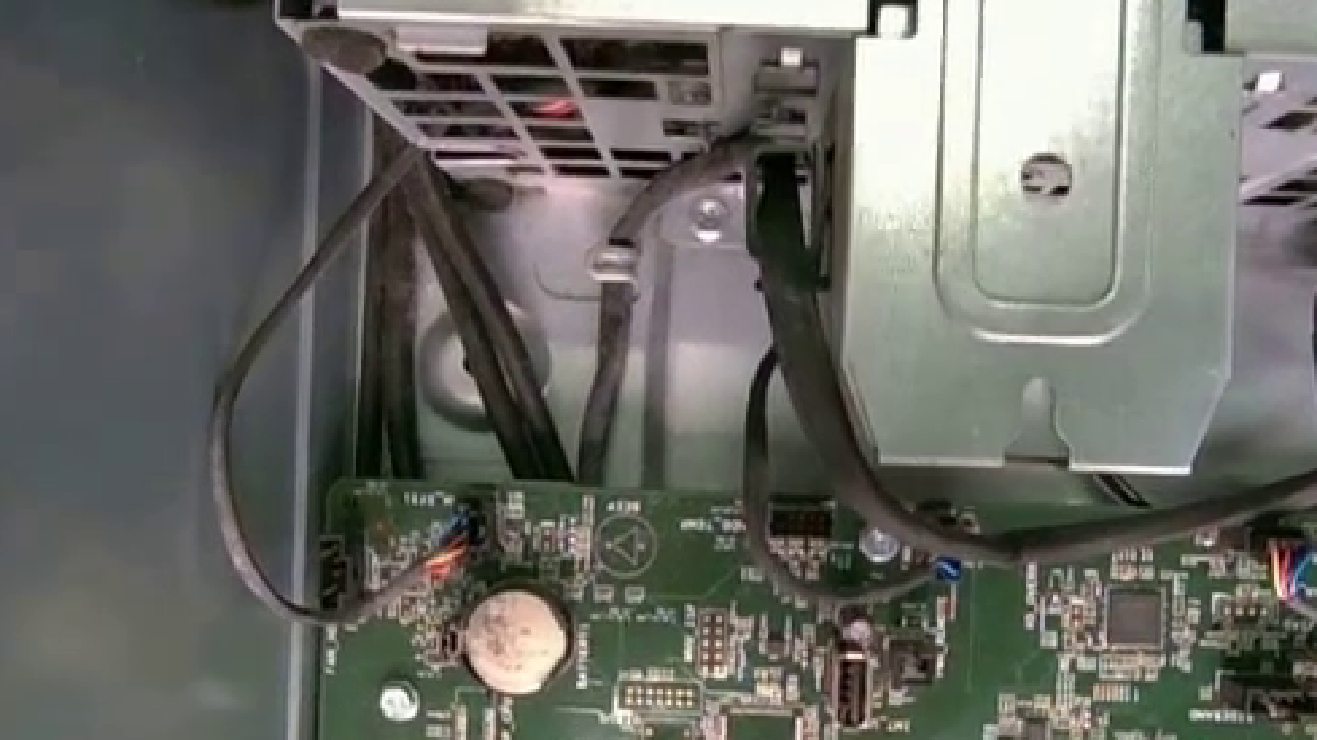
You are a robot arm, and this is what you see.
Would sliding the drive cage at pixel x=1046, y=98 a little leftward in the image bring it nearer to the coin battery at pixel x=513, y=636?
yes
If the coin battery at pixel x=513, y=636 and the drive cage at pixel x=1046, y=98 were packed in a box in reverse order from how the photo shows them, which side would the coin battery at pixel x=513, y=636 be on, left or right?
right
